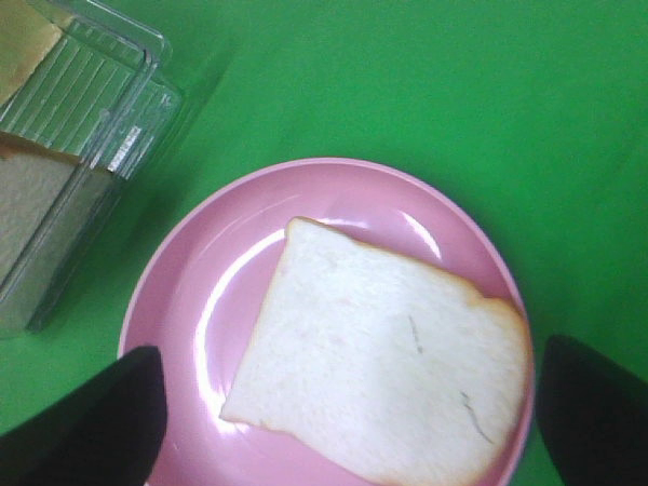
required end effector move to reach the green cloth at (543, 110) (inches):
right by 4.4, up by 1.3, forward by 7.7
